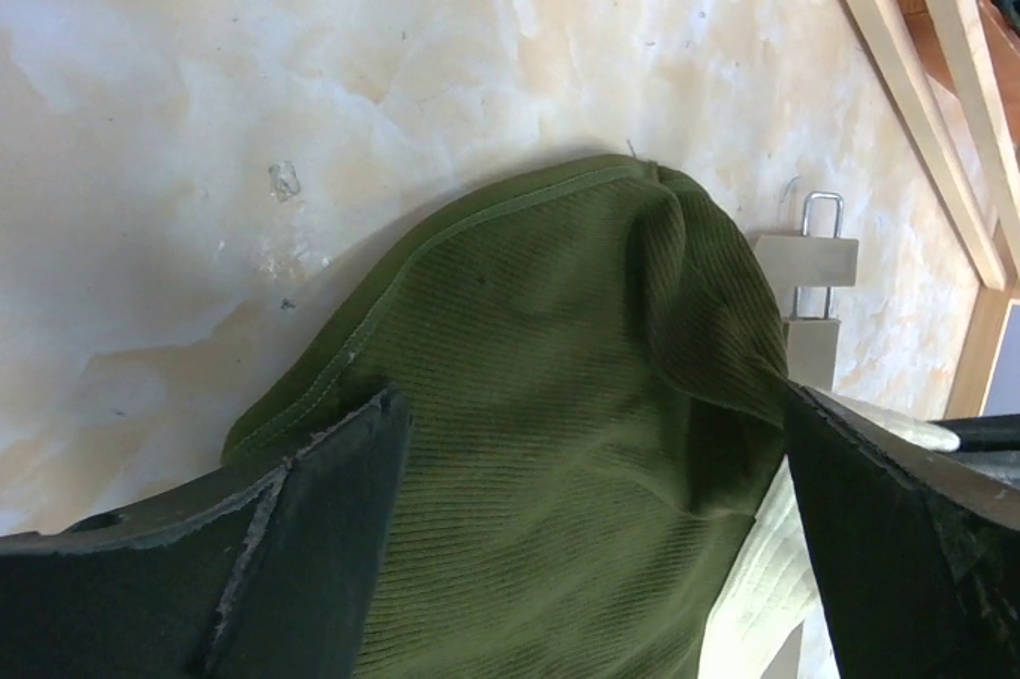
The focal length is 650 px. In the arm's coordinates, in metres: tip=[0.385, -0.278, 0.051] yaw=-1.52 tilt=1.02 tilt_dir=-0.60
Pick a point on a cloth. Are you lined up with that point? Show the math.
Cloth: pixel (563, 316)
Going straight down, the gripper lands at: (514, 383)
Offset right in the image ~ 0.017 m
Offset up in the image ~ 0.016 m
Image right, in the arm's axes = (cos(yaw), sin(yaw)) = (cos(-1.52), sin(-1.52)) = (0.051, -0.999)
Image up, in the arm's axes = (-sin(yaw), cos(yaw)) = (0.999, 0.051)
Move = offset right * image right + offset up * image up = 0.017 * (0.051, -0.999) + 0.016 * (0.999, 0.051) = (0.017, -0.016) m
Target = tip + move = (0.385, -0.278) + (0.017, -0.016) = (0.402, -0.294) m
Length of the move = sqrt(0.017**2 + (-0.016)**2) = 0.023 m
Lined up (within 0.02 m)? 0.023 >= 0.02, so no
